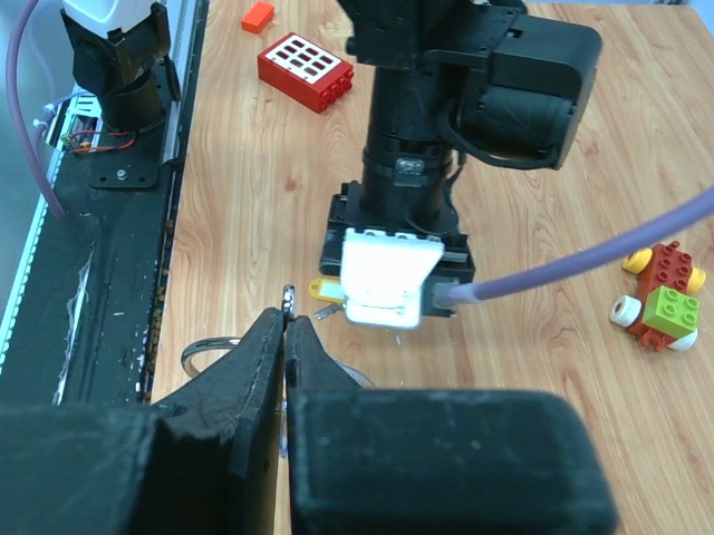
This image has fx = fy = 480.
Compute the distance along the gripper's forward axis from the finger tips to the toothed silver key. Tell me briefly.
Answer:
Looks like 164 millimeters.
Where does the toothed silver key sit laterally compared with the fingertips? Answer in a sentence.
Answer:
My estimate is 23 millimeters to the right.
